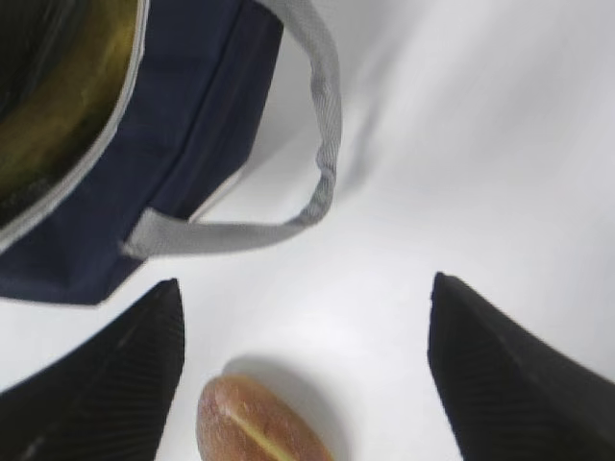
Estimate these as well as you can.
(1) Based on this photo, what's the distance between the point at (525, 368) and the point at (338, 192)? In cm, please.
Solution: approx. 26.4 cm
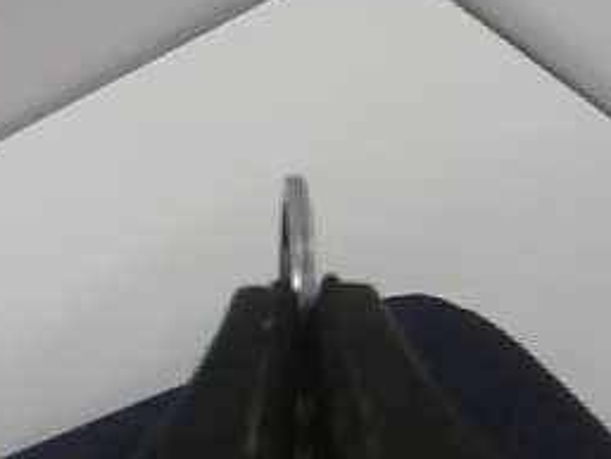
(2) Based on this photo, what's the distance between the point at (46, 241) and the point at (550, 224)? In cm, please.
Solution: approx. 28.2 cm
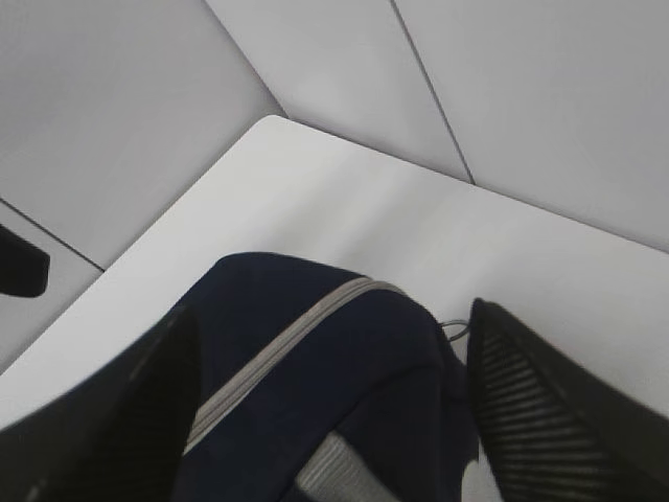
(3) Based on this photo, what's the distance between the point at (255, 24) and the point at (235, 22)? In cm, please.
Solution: approx. 6.9 cm
